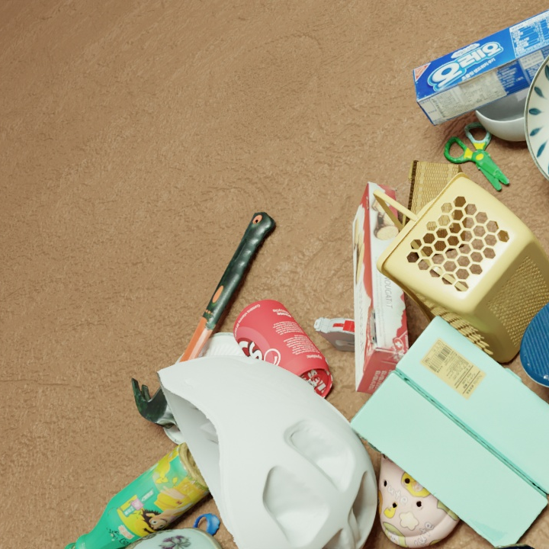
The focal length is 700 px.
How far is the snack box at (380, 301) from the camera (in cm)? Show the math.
Edges: (368, 182), (373, 392)
Actual span parallel to the image plane ≈ 23.6 cm
Span in pixels = √((373 - 368)² + (392 - 182)²) = 210 px
Depth = focal length × actual span / span in pixels = 700 × 23.6 / 210 = 78.7 cm
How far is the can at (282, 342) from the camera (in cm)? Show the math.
Edges: (249, 305), (324, 397)
Actual span parallel to the image plane ≈ 14.4 cm
Span in pixels = √((324 - 249)² + (397 - 305)²) = 119 px
Depth = focal length × actual span / span in pixels = 700 × 14.4 / 119 = 84.7 cm
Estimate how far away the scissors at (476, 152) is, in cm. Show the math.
Edges: (451, 137), (502, 190)
Actual span parallel to the image plane ≈ 9.2 cm
Span in pixels = √((502 - 451)² + (190 - 137)²) = 74 px
Depth = focal length × actual span / span in pixels = 700 × 9.2 / 74 = 87.0 cm
